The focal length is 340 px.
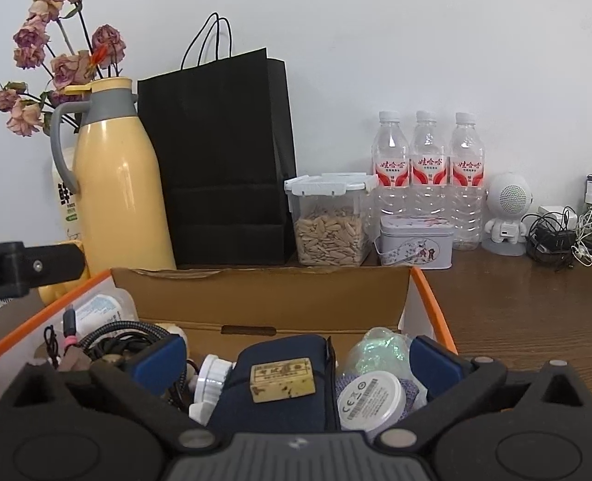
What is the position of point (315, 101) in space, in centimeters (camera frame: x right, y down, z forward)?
(3.3, -24.1, 56.2)

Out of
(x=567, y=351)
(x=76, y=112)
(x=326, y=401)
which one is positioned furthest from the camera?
(x=76, y=112)

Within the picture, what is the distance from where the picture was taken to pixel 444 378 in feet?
0.310

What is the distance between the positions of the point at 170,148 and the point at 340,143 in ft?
0.946

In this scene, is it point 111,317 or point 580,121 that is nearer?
point 111,317

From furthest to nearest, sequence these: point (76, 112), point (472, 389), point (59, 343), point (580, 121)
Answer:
point (580, 121) > point (76, 112) > point (59, 343) > point (472, 389)

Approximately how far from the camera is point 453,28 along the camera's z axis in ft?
1.533

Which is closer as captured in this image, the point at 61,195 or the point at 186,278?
the point at 186,278

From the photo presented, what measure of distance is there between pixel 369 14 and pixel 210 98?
0.310 m

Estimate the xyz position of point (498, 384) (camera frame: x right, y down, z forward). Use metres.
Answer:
(0.052, 0.036, 0.071)

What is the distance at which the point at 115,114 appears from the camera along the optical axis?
413mm

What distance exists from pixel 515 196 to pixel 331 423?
19.43 inches

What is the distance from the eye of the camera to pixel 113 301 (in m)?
0.286

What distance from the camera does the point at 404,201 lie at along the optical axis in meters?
0.524

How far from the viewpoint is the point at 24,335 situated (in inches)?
8.65

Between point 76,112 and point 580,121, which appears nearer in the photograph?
point 76,112

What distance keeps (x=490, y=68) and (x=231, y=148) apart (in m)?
0.464

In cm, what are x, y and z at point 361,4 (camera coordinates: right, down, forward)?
(11.2, -41.3, 49.0)

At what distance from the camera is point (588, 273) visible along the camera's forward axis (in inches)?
15.23

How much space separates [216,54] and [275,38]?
0.114 metres

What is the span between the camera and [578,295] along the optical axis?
33.4 cm

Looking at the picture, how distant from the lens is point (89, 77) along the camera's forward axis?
0.453m

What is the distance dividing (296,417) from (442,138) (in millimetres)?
504
